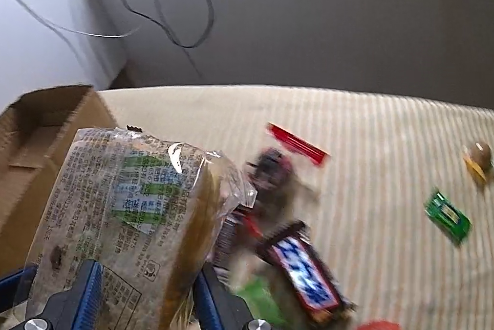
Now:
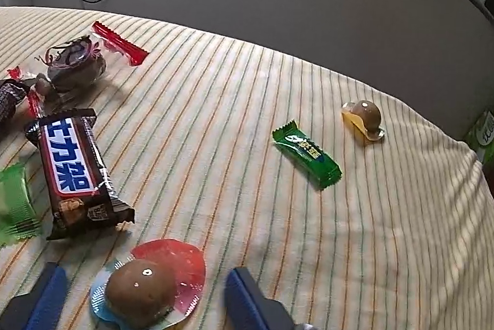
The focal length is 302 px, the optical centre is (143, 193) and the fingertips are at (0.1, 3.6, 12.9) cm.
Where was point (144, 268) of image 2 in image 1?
out of view
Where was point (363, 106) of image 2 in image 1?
[478, 149]
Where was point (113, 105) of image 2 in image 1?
[309, 206]
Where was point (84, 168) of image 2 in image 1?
[323, 285]
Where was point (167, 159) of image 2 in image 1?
[364, 249]
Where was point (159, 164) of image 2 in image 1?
[360, 256]
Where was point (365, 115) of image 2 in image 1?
[481, 159]
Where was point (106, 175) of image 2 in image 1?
[336, 284]
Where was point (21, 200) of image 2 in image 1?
[274, 311]
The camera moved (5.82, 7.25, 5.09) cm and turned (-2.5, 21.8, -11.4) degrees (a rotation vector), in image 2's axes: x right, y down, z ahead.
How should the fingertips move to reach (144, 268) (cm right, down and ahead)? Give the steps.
In image 1: out of view, so can't triangulate
Depth by eye ~ 10.7 cm
Right of the camera = (x - centre x) * depth / focal length = (144 - 143) * 10.7 / 302 = 0.0 cm
Down from the camera = (y - centre y) * depth / focal length = (268 - 193) * 10.7 / 302 = 2.7 cm
From the fingertips = (right, down, depth) - fingertips = (0.0, 2.7, 10.7) - (0.1, 3.6, 12.9) = (-0.1, -0.9, -2.2) cm
If I closed now, would that point be between the fingertips? maybe
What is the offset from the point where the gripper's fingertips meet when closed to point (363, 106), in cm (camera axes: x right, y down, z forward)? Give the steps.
In image 1: (478, 149)
Lens distortion: too large to triangulate
Depth by eye ~ 17.9 cm
Right of the camera ~ 16.9 cm
Down from the camera ~ -6.7 cm
From the fingertips = (right, down, depth) - fingertips = (16.9, -6.7, 17.9) - (0.1, 3.6, 12.9) = (16.8, -10.3, 5.0) cm
If I closed now, would that point be between the fingertips? no
